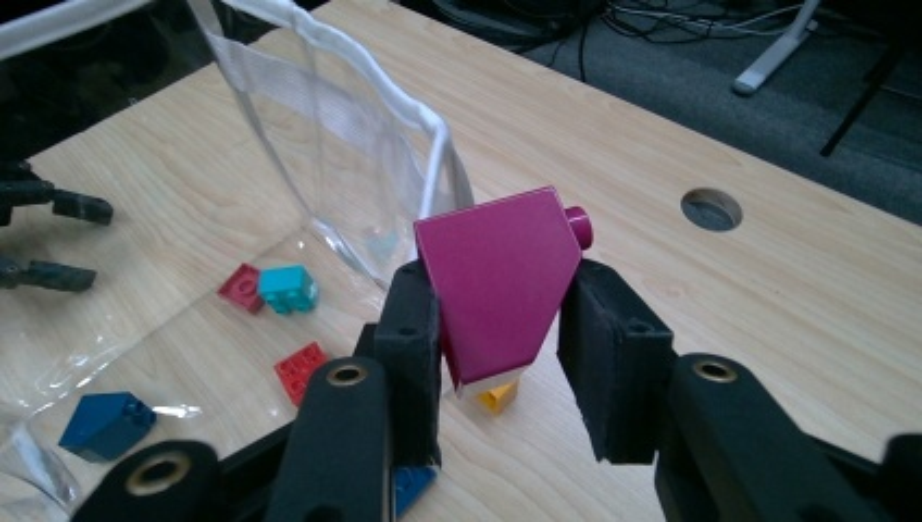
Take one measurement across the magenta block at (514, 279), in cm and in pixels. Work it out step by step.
Physical size ≈ 3.2 cm
Edges: (494, 201), (534, 356)
Apparent size = √((534 - 494)² + (356 - 201)²) = 160 px
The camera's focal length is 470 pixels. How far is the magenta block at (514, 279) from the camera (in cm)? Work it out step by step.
Depth = focal length × physical size / apparent size = 470 × 3.2 / 160 = 9.4 cm
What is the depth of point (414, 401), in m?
0.074
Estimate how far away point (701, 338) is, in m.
0.331
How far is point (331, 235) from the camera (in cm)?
39.5
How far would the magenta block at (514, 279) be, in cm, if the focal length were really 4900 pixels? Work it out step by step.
Depth = focal length × physical size / apparent size = 4900 × 3.2 / 160 = 98.0 cm
